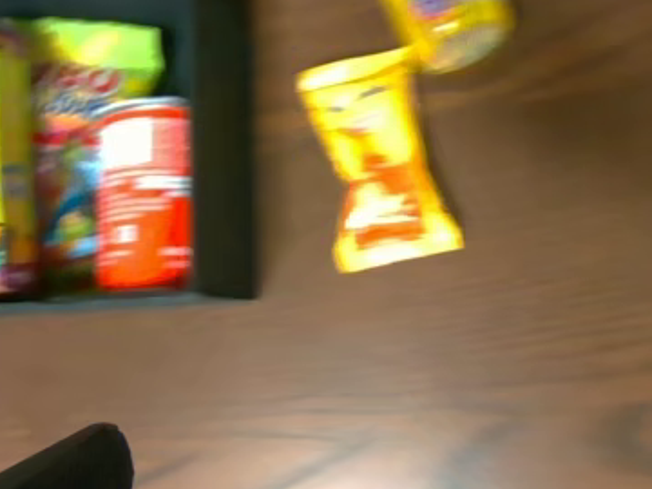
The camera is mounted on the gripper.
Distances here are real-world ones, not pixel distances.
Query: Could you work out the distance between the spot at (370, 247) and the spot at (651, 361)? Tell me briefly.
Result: Best guess: 16.6 centimeters.
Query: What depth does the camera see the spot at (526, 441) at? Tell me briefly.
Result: Somewhere near 31.1 centimeters.
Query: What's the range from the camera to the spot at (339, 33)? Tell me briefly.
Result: Maybe 36.9 centimeters.
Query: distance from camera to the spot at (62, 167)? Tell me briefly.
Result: The camera is 36.8 centimeters from the spot at (62, 167).
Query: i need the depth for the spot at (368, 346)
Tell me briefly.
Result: It's 34.0 centimeters away.
